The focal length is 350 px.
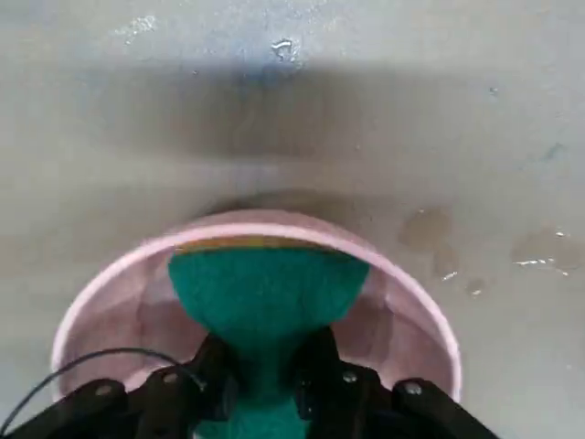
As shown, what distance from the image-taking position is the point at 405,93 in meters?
0.135

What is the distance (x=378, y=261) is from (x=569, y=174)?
106 mm

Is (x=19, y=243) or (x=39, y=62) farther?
(x=19, y=243)

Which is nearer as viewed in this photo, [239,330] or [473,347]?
[239,330]

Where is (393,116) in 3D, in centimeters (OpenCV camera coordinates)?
(3.8, -4.2, 13.8)

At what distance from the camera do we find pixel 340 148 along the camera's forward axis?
14.2 cm

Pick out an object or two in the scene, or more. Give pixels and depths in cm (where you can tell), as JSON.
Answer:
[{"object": "pink bowl", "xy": [416, 301]}, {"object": "sponge", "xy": [264, 294], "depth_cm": 12.2}]

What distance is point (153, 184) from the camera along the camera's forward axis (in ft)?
0.482

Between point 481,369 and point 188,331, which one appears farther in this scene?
point 481,369

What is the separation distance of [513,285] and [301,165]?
0.119 meters

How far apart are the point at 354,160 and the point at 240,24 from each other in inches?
2.58

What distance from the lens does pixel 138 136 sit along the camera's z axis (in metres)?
0.139

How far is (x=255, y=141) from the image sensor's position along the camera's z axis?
0.462 ft

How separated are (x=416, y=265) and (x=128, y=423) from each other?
0.419ft

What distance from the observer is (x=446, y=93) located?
13.5 cm

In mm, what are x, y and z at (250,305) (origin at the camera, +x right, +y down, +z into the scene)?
(-15, 28, 122)

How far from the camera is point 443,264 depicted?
0.539 ft

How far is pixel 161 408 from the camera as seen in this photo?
0.087m
